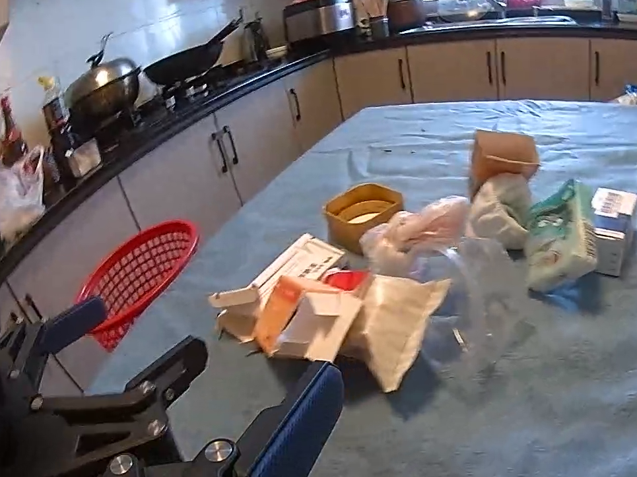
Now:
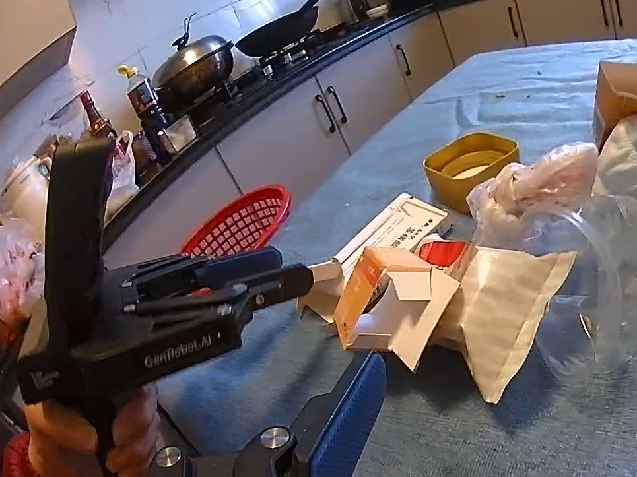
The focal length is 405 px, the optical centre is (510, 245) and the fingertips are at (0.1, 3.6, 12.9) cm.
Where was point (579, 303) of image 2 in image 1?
[453, 322]
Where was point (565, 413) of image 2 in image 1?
[447, 402]
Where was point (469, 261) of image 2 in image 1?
[368, 285]
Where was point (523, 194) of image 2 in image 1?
[410, 235]
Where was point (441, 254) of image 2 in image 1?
[345, 281]
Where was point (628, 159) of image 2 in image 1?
[494, 210]
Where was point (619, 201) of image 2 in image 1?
[484, 243]
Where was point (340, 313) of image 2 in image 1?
[260, 330]
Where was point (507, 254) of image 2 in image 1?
[397, 281]
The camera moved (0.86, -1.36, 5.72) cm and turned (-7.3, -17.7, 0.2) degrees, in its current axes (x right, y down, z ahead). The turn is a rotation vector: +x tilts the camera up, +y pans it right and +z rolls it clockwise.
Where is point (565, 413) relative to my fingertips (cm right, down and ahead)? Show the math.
Same point in image 1: (447, 402)
Lens distortion: small
Without the rotation = (447, 402) rotated by (7.3, 17.7, -0.2) degrees = (574, 345)
Disparity in y = 345 - 413 = -68 px
Pixels from centre = 345 - 245 = 100 px
Depth = (focal length × move down - pixels from centre × move ahead) / disparity = (405 × (-1.36) - 100 × 5.72) / (-68) = (-550.8 - 572) / (-68) = -1122.8 / (-68) = 16.5 cm
Right of the camera ≈ 2.4 cm
Down from the camera ≈ 7.4 cm
Offset = (right, down, depth) - fingertips = (2.4, 7.4, 16.5) - (0.1, 3.6, 12.9) = (2.3, 3.8, 3.6) cm
Between the fingers? no
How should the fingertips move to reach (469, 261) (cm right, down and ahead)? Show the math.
Same point in image 1: (368, 285)
Lens distortion: too large to triangulate
Depth by eye ≈ 17.9 cm
Right of the camera = (x - centre x) × depth / focal length = (469 - 510) × 17.9 / 405 = -1.8 cm
Down from the camera = (y - centre y) × depth / focal length = (261 - 245) × 17.9 / 405 = 0.7 cm
Offset = (right, down, depth) - fingertips = (-1.8, 0.7, 17.9) - (0.1, 3.6, 12.9) = (-1.9, -2.9, 5.0) cm
Between the fingers? no
